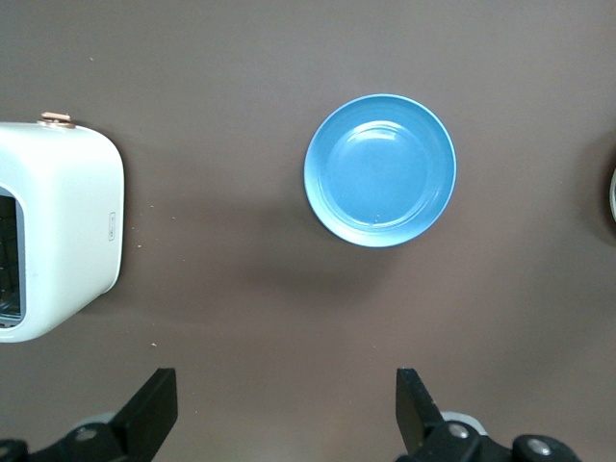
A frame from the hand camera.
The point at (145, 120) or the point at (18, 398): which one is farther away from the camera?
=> point at (18, 398)
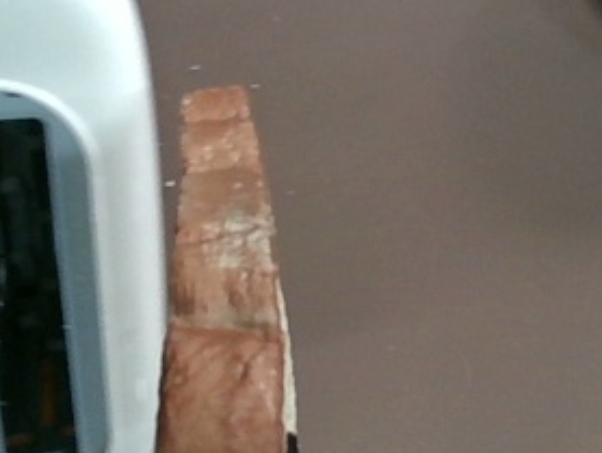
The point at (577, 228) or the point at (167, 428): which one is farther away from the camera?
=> point at (577, 228)
